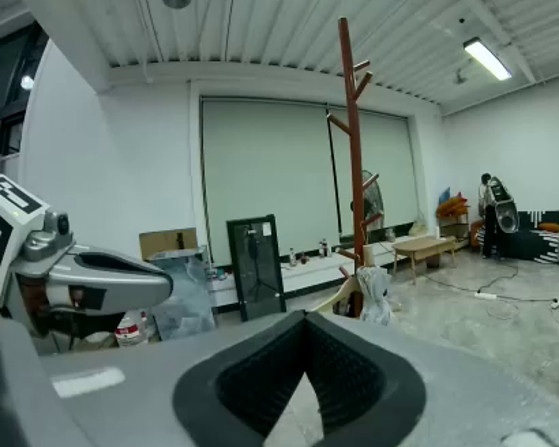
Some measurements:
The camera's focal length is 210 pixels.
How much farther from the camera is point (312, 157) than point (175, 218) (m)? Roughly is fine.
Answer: about 0.5 meters
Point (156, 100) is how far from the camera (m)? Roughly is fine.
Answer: about 1.9 meters
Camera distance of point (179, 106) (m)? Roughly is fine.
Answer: about 2.0 meters
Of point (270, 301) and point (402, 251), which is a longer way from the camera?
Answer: point (402, 251)
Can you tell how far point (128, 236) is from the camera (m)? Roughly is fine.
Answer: about 2.0 meters
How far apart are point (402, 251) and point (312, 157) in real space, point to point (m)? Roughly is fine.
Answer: about 1.7 meters
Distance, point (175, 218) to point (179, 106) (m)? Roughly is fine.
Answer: about 1.2 meters
